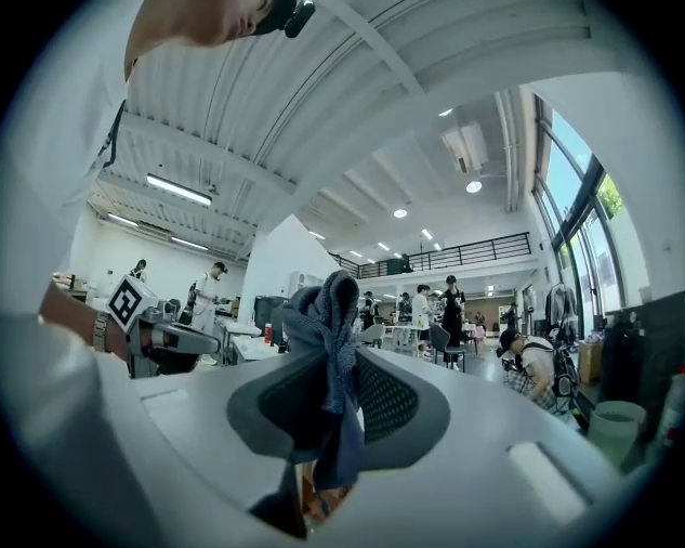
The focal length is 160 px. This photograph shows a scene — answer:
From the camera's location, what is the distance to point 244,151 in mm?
1558

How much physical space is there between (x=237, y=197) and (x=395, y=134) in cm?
274.0

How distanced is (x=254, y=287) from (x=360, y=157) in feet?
10.102

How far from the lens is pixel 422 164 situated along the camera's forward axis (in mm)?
4654

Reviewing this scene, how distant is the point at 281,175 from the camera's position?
6.609 ft

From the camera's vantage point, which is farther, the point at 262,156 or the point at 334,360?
the point at 262,156

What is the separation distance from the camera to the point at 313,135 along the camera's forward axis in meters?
1.421

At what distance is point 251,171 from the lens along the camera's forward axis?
1.747m

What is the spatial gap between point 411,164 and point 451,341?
5.583m

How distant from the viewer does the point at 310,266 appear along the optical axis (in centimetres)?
482.1

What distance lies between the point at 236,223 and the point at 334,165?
113.40 inches

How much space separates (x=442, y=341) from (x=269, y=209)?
11.993 ft

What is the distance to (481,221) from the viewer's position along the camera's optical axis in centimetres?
478.0

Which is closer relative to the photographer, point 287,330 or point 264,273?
point 287,330

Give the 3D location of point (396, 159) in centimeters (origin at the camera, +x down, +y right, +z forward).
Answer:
(-391.9, 185.6, 475.1)

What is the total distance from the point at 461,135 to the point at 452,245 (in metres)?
3.928

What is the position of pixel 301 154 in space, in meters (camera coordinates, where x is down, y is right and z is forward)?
(-1.438, -0.499, 1.668)

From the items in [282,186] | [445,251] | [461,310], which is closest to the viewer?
[282,186]

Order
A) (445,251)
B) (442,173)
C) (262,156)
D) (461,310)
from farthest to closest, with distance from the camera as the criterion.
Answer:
(445,251), (442,173), (461,310), (262,156)

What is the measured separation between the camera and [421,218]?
21.750ft

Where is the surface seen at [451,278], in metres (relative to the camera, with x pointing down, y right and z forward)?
(0.096, 1.958, 2.605)

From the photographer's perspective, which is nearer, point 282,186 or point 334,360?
point 334,360

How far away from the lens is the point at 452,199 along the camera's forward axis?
218.43 inches
